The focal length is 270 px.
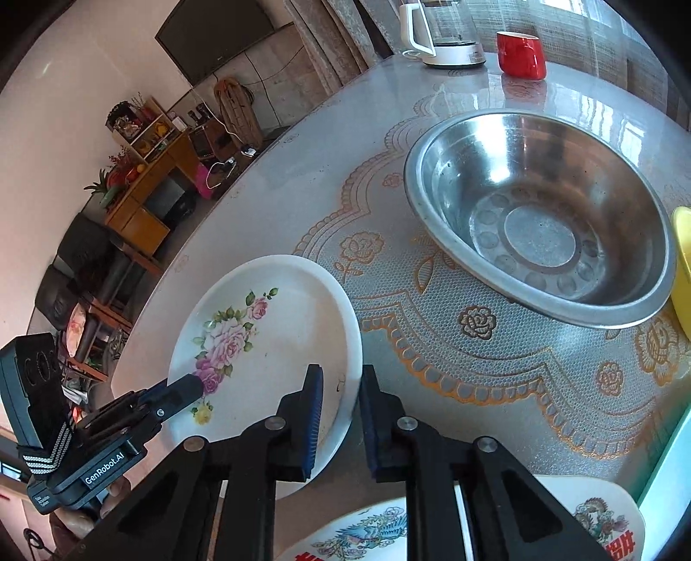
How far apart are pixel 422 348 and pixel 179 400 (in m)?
0.158

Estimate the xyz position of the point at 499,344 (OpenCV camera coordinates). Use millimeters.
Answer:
(85, 23, 122)

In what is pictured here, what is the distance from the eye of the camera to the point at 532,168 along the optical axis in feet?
0.458

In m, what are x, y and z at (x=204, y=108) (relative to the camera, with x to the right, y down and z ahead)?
(-1.061, -1.519, 1.472)

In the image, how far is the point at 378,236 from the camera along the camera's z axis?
18.7 centimetres

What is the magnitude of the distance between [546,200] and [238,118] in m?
1.899

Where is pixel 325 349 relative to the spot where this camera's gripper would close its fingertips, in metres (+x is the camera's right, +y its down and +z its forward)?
(-0.009, -0.010, 0.016)

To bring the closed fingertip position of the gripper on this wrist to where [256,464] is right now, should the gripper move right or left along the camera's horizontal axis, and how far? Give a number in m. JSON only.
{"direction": "left", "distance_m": 0.023}

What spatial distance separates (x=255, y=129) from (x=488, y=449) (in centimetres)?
190.3

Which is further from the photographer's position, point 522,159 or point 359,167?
point 359,167

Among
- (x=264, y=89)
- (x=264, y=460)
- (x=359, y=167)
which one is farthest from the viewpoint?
(x=264, y=89)

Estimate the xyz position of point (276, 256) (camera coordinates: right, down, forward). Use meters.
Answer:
(-0.043, -0.030, 0.174)

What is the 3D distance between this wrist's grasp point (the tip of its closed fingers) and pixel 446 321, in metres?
0.064

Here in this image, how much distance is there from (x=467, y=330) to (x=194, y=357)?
188mm

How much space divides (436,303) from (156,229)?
2733mm

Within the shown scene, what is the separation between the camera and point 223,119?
1.459 metres

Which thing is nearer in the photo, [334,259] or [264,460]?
[264,460]

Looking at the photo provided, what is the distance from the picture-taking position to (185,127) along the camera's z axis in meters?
1.792

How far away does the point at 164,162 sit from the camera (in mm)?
1825

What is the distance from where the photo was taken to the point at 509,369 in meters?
0.114

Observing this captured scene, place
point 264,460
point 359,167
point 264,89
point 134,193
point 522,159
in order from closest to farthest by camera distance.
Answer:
point 264,460 → point 522,159 → point 359,167 → point 264,89 → point 134,193

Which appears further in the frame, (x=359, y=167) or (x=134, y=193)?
(x=134, y=193)

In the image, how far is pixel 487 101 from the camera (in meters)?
0.232

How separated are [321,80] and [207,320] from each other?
1.256 metres

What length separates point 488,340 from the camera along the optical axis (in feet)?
0.411

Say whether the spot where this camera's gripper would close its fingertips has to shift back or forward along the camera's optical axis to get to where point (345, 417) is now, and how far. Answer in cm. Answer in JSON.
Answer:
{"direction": "back", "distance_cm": 2.3}

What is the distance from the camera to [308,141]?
0.317 m
